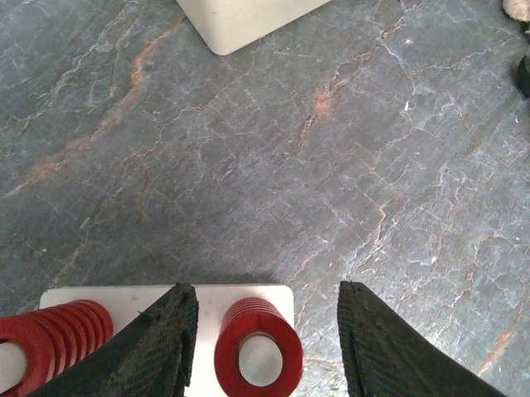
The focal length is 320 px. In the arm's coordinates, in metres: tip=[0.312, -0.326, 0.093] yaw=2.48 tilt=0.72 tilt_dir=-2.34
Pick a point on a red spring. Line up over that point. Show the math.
Red spring: pixel (55, 337)
Where the gripper would land: (269, 312)
Gap right in the picture ~ -0.072 m
Gap up in the picture ~ -0.008 m
Picture right, in the arm's axes = (cos(yaw), sin(yaw)) = (cos(2.48), sin(2.48)) = (-0.789, 0.614)
Picture up, in the arm's axes = (-sin(yaw), cos(yaw)) = (-0.614, -0.789)
Move = gap right * picture right + gap up * picture up = -0.072 * (-0.789, 0.614) + (-0.008) * (-0.614, -0.789) = (0.062, -0.038) m
New position = tip + move = (0.312, -0.326) + (0.062, -0.038) = (0.374, -0.364) m
Distance to move = sqrt(0.062**2 + (-0.038)**2) = 0.073 m
Lined up already (within 0.02 m)? 0.073 >= 0.02, so no
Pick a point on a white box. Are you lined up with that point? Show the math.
White box: pixel (228, 25)
Where the gripper would land: (269, 312)
Gap right in the picture ~ -0.019 m
Gap up in the picture ~ 0.148 m
Picture right, in the arm's axes = (cos(yaw), sin(yaw)) = (cos(2.48), sin(2.48)) = (-0.789, 0.614)
Picture up, in the arm's axes = (-sin(yaw), cos(yaw)) = (-0.614, -0.789)
Move = gap right * picture right + gap up * picture up = -0.019 * (-0.789, 0.614) + 0.148 * (-0.614, -0.789) = (-0.076, -0.128) m
New position = tip + move = (0.312, -0.326) + (-0.076, -0.128) = (0.236, -0.454) m
Distance to move = sqrt((-0.076)**2 + (-0.128)**2) = 0.149 m
Lined up (within 0.02 m)? 0.149 >= 0.02, so no
